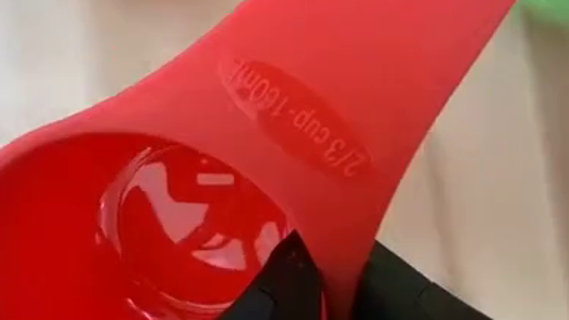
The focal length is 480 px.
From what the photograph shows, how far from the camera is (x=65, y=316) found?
0.107m

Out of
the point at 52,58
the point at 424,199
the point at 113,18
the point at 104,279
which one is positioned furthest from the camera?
the point at 52,58

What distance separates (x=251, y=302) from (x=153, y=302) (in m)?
0.059

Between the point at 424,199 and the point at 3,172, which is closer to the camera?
the point at 3,172

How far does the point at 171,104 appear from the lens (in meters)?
0.074

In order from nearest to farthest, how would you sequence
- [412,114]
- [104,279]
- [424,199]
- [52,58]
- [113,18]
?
[412,114] → [104,279] → [424,199] → [113,18] → [52,58]

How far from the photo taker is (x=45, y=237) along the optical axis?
0.103 meters

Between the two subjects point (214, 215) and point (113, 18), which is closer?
point (214, 215)

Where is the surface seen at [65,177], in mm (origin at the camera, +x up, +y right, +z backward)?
(-4, -46, -100)

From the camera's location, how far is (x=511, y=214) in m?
0.202

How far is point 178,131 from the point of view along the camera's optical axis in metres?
0.074

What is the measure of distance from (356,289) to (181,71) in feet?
0.149

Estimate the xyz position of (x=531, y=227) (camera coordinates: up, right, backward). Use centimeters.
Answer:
(-2.8, 10.3, -19.9)

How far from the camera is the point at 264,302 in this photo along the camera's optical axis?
6.8 centimetres

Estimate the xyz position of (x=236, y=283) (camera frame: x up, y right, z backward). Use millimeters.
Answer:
(-30, -12, -116)

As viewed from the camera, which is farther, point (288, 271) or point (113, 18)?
point (113, 18)

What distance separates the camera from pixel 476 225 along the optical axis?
0.208 meters

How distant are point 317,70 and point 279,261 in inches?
1.31

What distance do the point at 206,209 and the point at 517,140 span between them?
0.484 ft

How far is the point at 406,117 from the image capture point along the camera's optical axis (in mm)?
74

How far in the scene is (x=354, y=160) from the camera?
0.074 metres

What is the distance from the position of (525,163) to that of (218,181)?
146 millimetres

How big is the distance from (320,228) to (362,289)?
0.012 m
